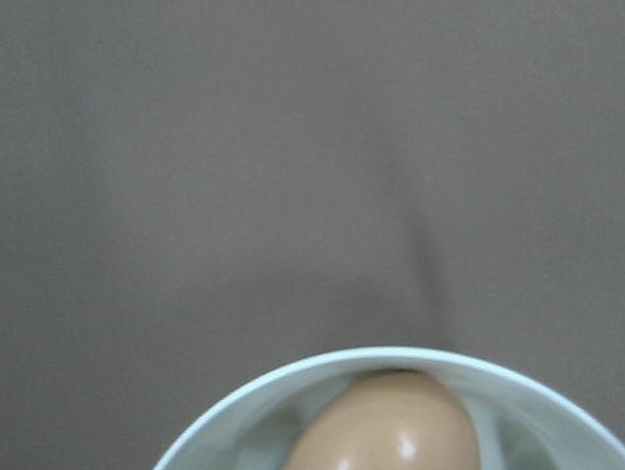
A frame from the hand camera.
Q1. How far is the surface at x=193, y=12 from where the picture was taken? Round it.
A1. About 18 cm

Q2. From this vantage point, how far off is the surface at x=446, y=71? Round it.
A2. About 17 cm

Q3. how about the surface at x=12, y=248, is it farther than 40 cm from the camera
A3. Nope

